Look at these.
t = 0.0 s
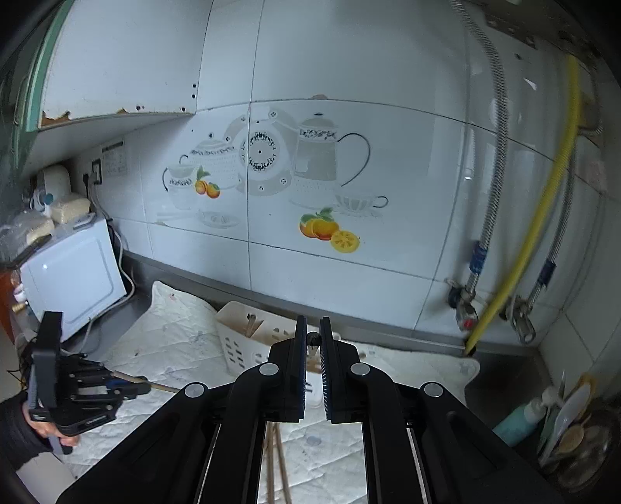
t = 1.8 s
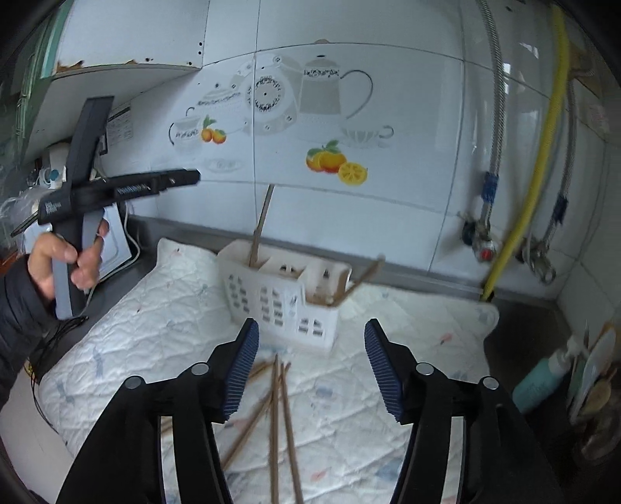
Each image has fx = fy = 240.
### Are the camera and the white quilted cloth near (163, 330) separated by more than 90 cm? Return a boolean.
False

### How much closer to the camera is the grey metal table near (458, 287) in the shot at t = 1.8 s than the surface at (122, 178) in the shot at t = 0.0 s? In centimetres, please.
12.7 cm

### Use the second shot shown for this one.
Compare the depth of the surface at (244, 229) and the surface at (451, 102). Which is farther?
The surface at (244, 229)

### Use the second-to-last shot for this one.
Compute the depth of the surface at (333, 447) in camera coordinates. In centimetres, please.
29.5 cm

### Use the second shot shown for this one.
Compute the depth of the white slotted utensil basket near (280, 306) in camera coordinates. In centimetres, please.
33.5 cm

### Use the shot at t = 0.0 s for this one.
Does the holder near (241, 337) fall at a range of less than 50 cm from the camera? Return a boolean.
True

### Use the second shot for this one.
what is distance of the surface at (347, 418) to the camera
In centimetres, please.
27.3 cm

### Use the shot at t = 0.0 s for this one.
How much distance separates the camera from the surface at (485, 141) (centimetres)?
23.5 cm

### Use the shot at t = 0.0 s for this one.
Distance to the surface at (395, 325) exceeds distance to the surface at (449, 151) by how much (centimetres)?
14.7 cm

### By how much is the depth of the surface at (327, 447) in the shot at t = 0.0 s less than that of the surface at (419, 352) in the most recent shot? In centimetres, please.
6.9 cm

